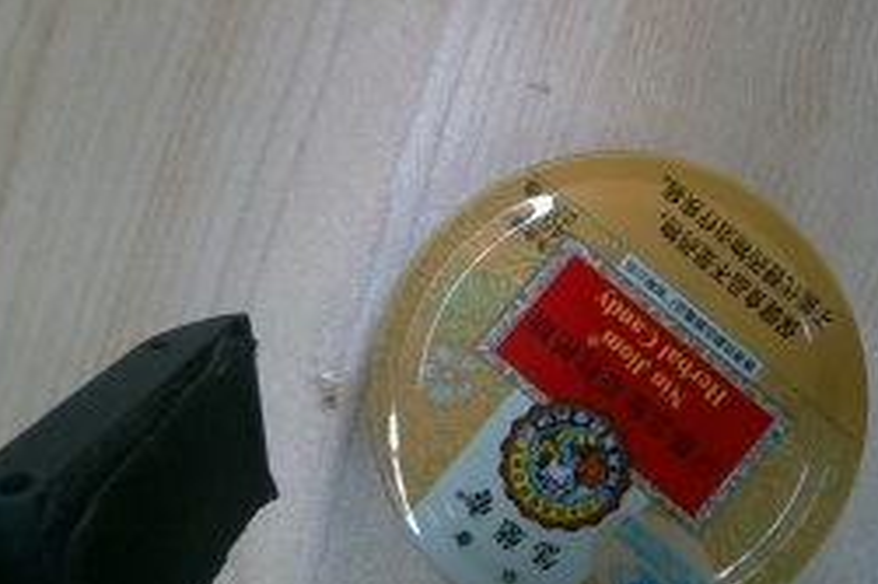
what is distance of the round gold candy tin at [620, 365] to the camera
Maybe 104 mm.
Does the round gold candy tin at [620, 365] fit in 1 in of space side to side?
Nope
